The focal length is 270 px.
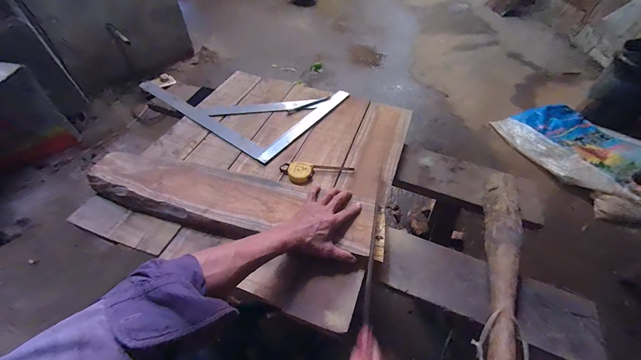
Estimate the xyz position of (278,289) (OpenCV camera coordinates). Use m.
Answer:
(-0.082, 0.214, 0.528)

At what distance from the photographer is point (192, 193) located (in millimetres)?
595

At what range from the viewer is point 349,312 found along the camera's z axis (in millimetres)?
490

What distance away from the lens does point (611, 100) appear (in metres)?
1.456

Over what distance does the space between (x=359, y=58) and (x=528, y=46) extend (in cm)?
132.8

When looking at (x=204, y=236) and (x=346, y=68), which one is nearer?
(x=204, y=236)

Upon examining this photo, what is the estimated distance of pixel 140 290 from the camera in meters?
0.289

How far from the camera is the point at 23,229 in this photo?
113.6 centimetres

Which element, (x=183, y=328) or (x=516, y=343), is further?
(x=516, y=343)

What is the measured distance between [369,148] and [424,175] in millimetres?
164

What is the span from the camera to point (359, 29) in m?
2.112

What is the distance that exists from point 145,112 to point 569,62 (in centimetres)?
277.7

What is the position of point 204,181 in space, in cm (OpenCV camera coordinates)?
(-26.1, 0.4, 61.2)

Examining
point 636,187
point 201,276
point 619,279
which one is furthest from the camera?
point 636,187

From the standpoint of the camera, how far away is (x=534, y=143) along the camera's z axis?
4.762ft

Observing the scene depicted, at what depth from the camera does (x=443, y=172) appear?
0.748m

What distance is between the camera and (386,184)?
0.675m

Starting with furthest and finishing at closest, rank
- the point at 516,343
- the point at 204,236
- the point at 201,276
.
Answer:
the point at 204,236 → the point at 516,343 → the point at 201,276

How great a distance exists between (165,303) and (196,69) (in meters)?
1.981

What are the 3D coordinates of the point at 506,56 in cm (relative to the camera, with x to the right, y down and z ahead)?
(141.5, -93.8, 206.3)

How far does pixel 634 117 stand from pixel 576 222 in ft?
2.375

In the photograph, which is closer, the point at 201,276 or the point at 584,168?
the point at 201,276

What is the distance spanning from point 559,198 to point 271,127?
1.420 m
